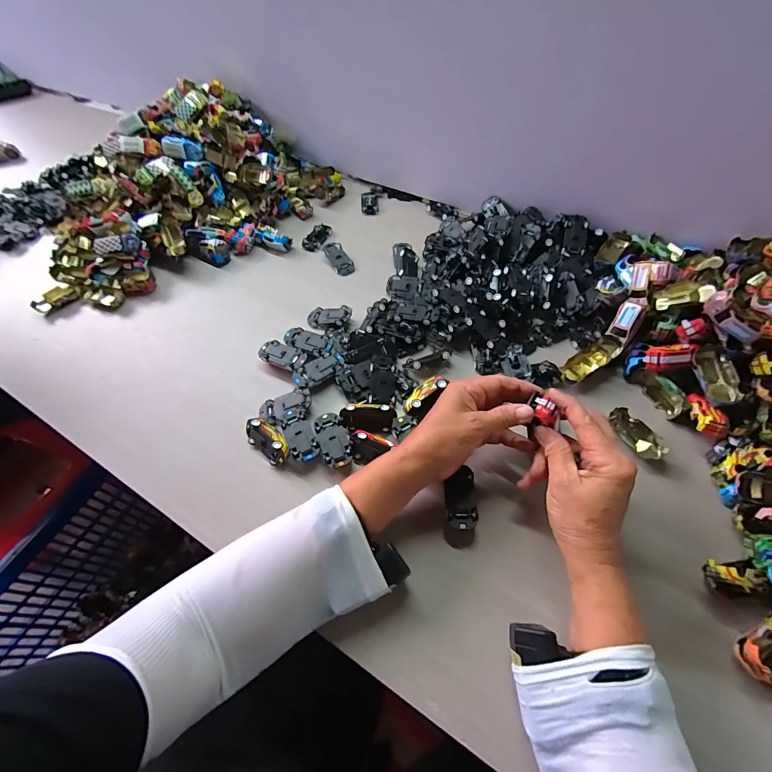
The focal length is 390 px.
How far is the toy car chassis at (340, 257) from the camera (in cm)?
61.0
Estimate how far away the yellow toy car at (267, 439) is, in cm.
42.5
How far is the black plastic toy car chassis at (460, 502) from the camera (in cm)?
37.8
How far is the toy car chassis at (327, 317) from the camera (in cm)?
53.5
